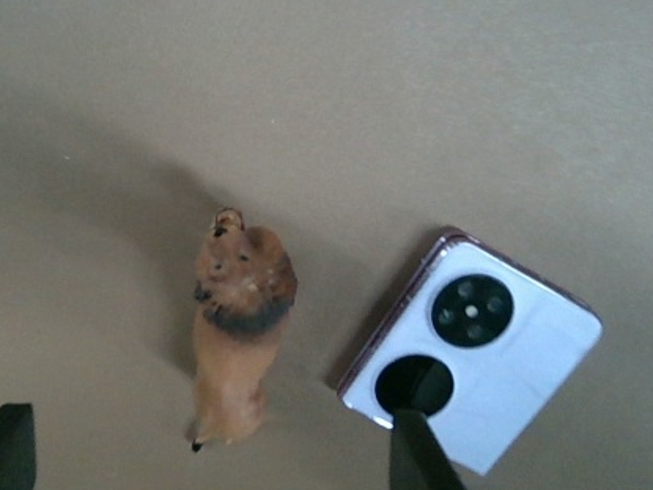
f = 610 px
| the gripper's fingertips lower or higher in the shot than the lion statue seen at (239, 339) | lower |
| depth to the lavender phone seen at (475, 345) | 24cm |
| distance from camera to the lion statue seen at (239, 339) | 19cm |
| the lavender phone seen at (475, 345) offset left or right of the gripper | right 10cm |
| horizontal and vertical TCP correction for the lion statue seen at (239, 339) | right 1cm; up 2cm |
